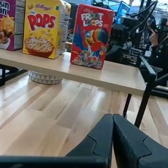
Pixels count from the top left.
The width of the red box @ column 92, row 35 is 7.5 centimeters.
The pink box @ column 2, row 18 and the yellow box @ column 45, row 25 sit about 9.2 centimeters from each other.
At full length, the red box @ column 92, row 35 measures close to 12.5 centimeters.
